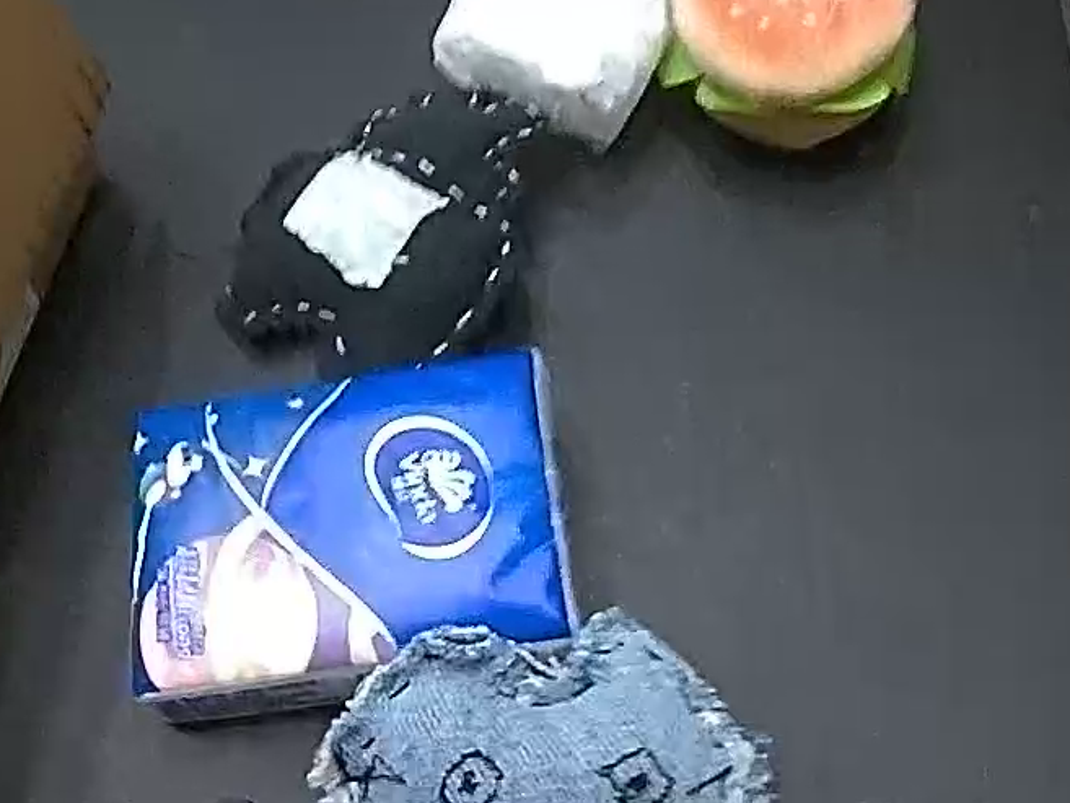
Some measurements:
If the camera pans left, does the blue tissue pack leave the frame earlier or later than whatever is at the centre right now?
Later.
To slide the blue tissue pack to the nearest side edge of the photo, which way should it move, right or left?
Left.
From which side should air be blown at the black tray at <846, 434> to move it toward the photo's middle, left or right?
Right.
